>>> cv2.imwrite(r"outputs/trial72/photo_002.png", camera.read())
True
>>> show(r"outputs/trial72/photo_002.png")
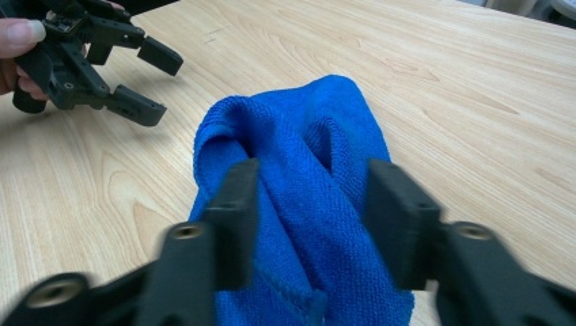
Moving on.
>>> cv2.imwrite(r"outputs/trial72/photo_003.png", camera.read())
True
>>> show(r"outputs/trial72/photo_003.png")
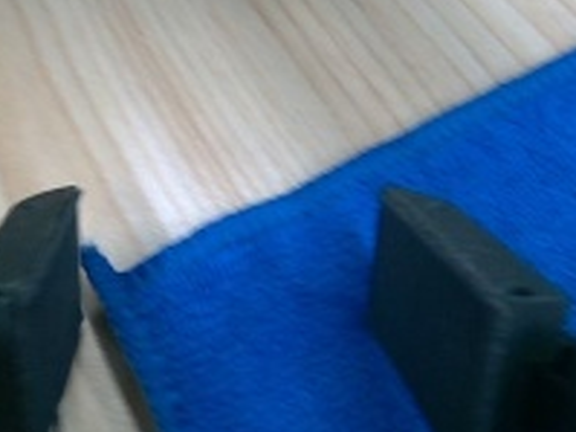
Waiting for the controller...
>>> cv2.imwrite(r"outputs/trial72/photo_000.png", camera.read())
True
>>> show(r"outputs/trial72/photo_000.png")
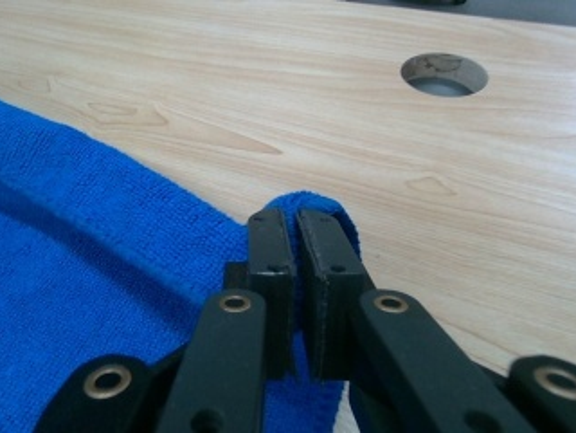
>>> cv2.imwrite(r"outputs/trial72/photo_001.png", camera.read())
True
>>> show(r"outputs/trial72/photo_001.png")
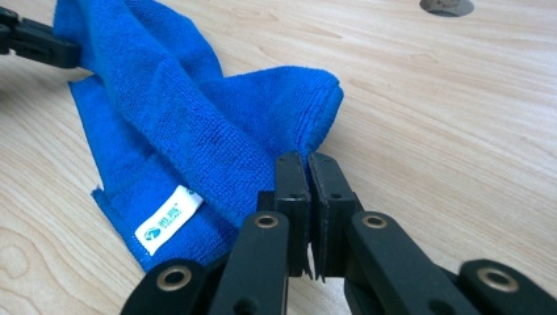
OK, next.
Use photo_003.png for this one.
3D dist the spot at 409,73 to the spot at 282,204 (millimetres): 44
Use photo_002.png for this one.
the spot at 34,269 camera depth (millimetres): 185
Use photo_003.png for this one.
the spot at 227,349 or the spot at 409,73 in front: spot at 227,349
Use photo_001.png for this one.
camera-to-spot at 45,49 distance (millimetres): 225
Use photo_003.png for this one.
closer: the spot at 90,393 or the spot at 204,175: spot at 90,393
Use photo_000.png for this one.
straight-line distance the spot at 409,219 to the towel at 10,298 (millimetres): 168
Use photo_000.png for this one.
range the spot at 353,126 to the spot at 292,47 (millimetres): 96
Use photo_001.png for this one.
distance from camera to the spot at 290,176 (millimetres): 89
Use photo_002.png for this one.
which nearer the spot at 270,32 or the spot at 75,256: spot at 75,256
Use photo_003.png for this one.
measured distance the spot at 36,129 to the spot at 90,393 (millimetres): 55
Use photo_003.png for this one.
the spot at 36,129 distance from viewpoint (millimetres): 122
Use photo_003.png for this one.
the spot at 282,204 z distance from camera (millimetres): 124
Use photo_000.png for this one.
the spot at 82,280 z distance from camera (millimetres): 152
